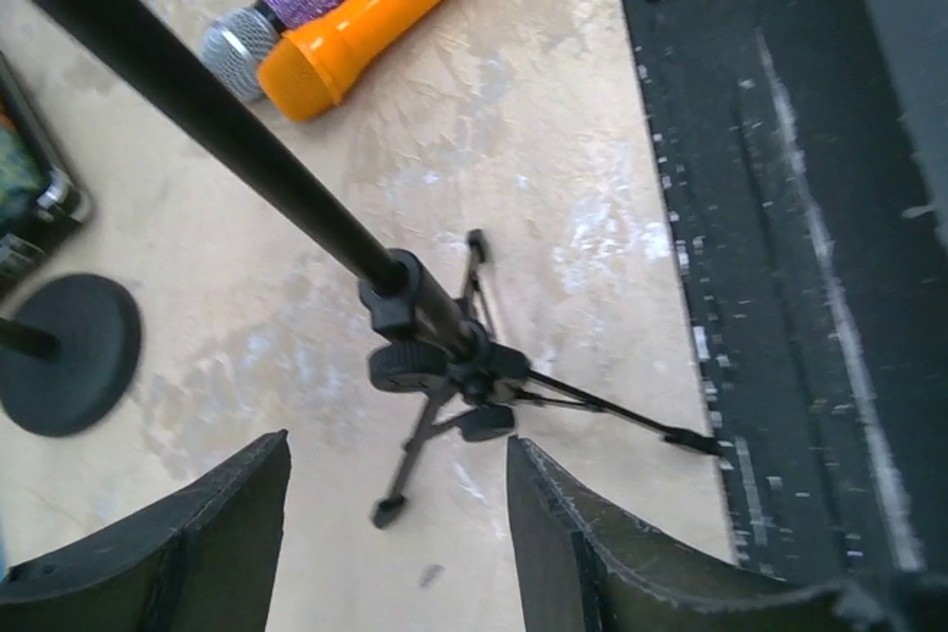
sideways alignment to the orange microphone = 5.6 cm left
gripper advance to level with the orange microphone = 29.0 cm
